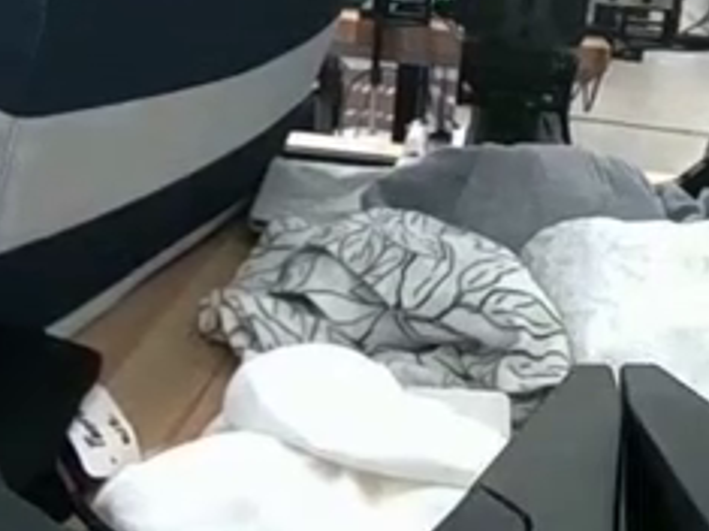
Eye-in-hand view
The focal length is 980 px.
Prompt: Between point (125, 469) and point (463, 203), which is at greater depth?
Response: point (463, 203)

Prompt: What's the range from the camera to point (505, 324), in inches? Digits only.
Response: 17.7

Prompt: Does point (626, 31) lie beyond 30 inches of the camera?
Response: no

